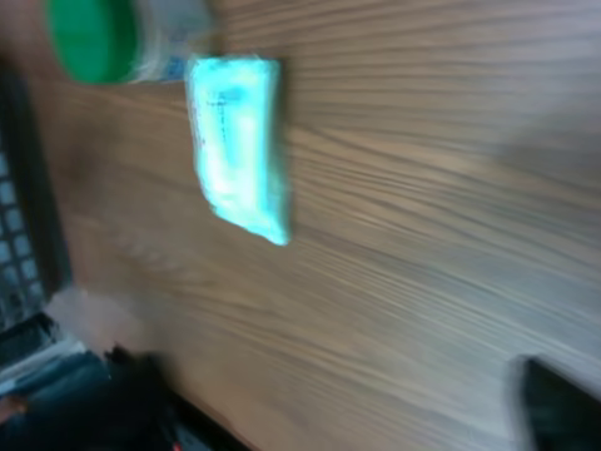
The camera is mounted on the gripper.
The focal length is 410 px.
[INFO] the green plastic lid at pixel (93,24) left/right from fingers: 6 inches to the left
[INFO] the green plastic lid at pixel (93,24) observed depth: 9 inches
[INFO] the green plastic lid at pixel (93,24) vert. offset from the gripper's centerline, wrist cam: 3 inches up
